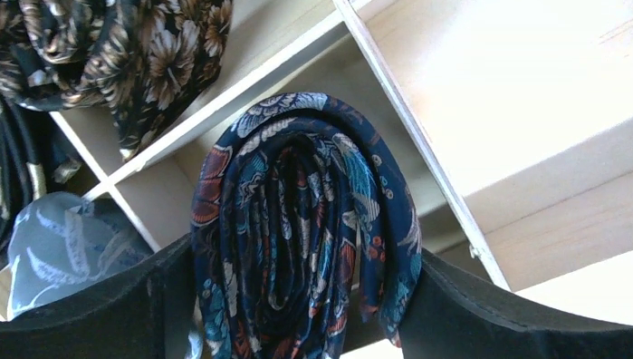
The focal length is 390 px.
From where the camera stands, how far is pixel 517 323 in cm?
6.7

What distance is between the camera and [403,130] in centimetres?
17.0

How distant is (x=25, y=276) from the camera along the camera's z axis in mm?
134

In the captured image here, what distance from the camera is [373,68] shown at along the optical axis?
12.0cm

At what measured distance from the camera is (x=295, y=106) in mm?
105

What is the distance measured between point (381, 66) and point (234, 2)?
8.0cm

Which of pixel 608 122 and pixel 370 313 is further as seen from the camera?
pixel 608 122

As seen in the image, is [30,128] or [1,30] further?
[30,128]

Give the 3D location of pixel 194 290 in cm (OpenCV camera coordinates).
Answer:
(-4.3, 3.9, 13.3)

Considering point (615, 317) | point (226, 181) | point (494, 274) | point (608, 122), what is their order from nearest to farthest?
point (226, 181), point (494, 274), point (608, 122), point (615, 317)

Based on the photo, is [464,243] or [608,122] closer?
[608,122]

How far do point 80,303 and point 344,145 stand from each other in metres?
0.073

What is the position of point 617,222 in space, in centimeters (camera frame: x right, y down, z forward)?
(10.4, 1.5, 14.0)

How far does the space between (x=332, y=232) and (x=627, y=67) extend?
0.123 meters

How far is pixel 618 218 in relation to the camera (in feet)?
0.464

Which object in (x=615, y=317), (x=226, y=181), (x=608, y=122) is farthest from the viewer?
(x=615, y=317)

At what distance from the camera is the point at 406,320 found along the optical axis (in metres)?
0.120

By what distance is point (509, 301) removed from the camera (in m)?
0.084

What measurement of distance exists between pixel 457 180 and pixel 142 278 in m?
0.132

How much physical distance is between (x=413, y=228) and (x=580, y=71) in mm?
101

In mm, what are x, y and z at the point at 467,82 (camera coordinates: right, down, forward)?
(59, -38, 160)

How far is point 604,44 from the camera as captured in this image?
0.149m

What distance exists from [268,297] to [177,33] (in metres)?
0.097
